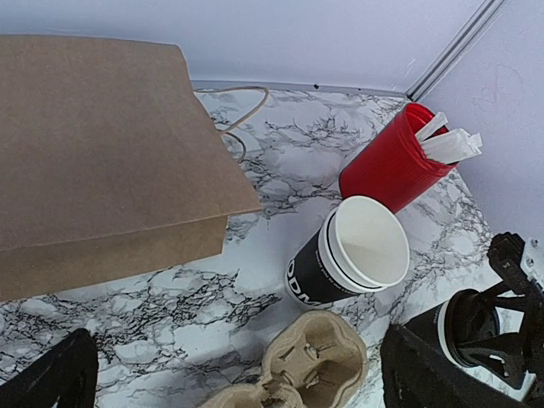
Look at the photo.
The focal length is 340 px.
[request] left or right: which way does the cardboard cup carrier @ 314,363 go to reach the brown paper bag @ 72,165?
[reply] left
[request] Does the brown paper bag @ 72,165 need to move down or up in the image so that it reaches the cardboard cup carrier?
[reply] down
